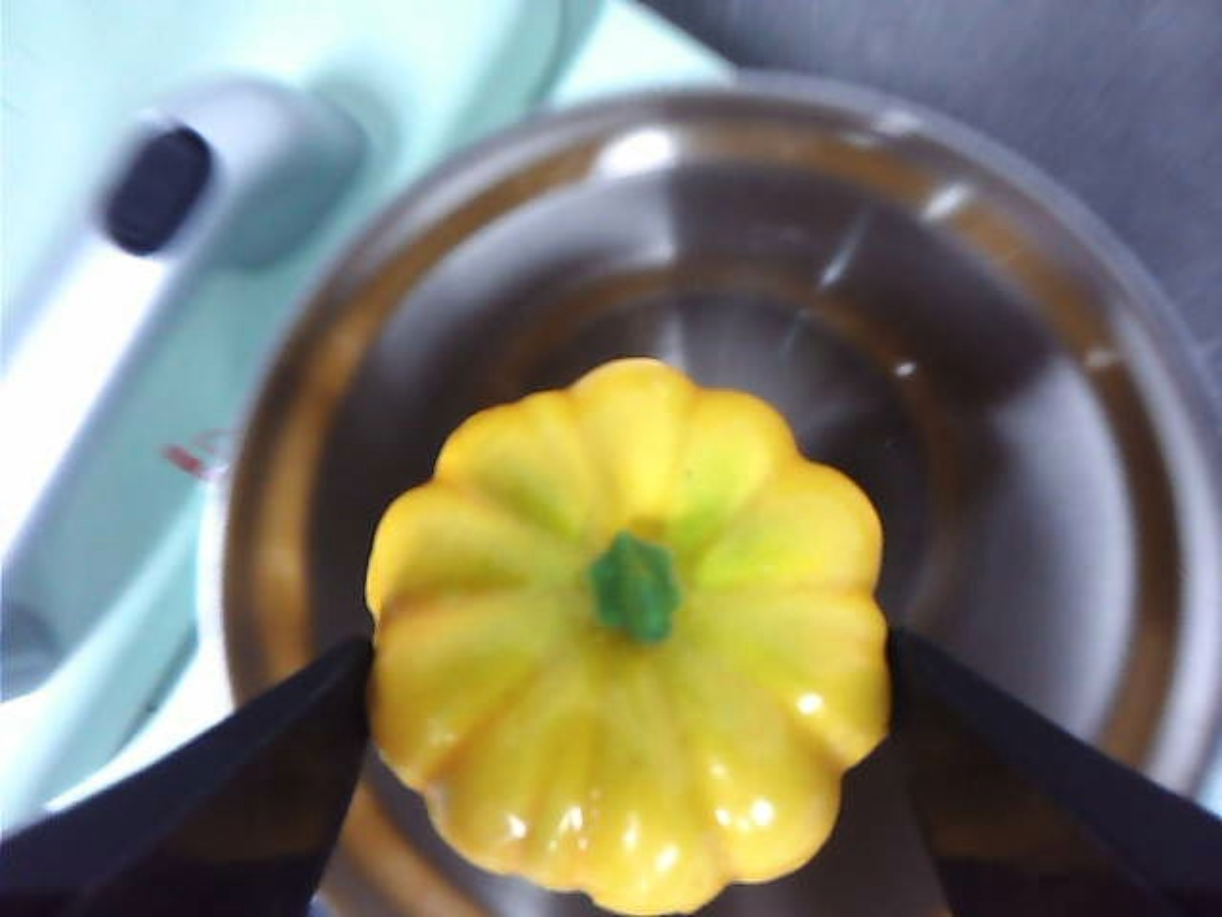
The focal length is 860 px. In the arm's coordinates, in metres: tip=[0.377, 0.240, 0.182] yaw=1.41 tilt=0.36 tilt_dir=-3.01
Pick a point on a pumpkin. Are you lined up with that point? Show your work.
Pumpkin: pixel (631, 640)
Spot straight below the gripper: (633, 662)
Error right in the image ≈ 0.002 m
Error up in the image ≈ 0.008 m
Image right, in the arm's axes = (cos(yaw), sin(yaw)) = (cos(1.41), sin(1.41)) = (0.160, 0.987)
Image up, in the arm's axes = (-sin(yaw), cos(yaw)) = (-0.987, 0.160)
Move = error right × image right + error up × image up = 0.002 × (0.160, 0.987) + 0.008 × (-0.987, 0.160) = (-0.008, 0.003) m
Goal = tip + move = (0.377, 0.240) + (-0.008, 0.003) = (0.369, 0.243) m
Length of the move = √((-0.008)² + 0.003²) = 0.009 m
Lined up (within 0.02 m)? 0.009 < 0.02, so yes
